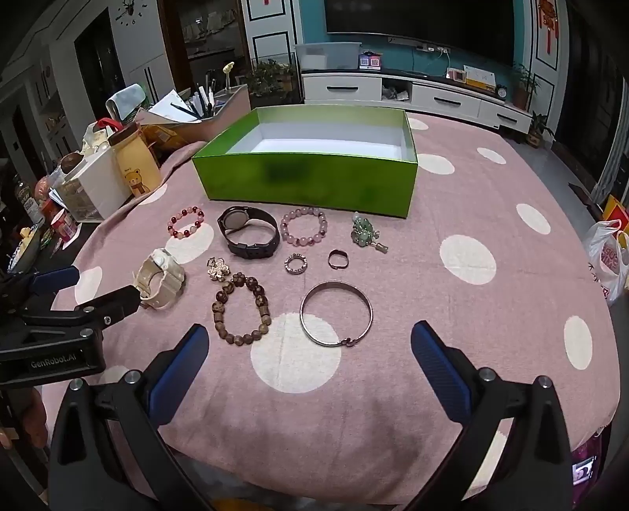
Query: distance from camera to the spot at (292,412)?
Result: 15.1 centimeters.
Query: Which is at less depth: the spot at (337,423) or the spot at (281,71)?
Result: The spot at (337,423).
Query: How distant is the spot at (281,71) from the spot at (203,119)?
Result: 165.1 centimeters.
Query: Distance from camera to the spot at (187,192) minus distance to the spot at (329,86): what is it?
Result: -116.4 centimeters.
